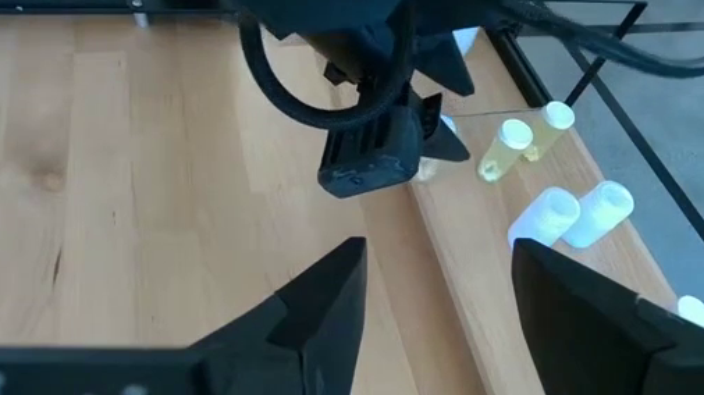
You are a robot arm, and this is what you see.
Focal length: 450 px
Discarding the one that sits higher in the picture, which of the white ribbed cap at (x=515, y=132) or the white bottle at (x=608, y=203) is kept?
The white bottle.

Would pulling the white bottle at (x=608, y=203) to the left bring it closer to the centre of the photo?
Yes.

